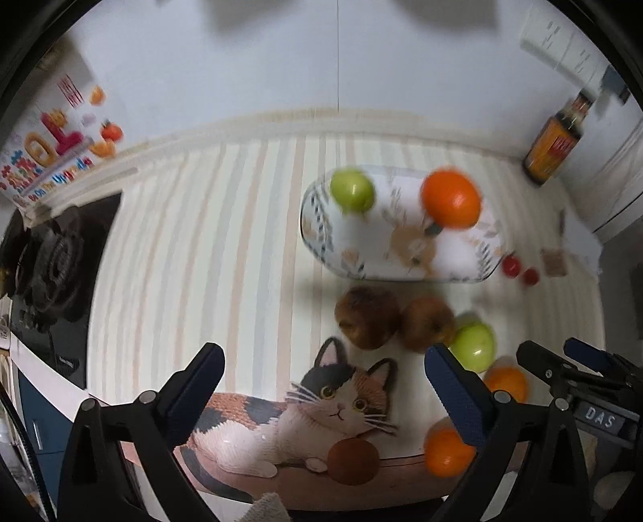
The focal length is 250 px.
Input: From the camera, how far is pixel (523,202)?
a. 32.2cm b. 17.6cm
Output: a
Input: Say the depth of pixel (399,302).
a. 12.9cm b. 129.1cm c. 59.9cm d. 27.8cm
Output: d
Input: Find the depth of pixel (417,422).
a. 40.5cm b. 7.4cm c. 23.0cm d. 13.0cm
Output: c
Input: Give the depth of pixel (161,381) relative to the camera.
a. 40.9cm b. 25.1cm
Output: b
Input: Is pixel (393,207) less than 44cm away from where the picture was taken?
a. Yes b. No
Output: a
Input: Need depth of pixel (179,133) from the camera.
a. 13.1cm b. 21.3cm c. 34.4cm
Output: c
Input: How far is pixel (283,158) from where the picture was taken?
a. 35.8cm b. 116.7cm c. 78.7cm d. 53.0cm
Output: a
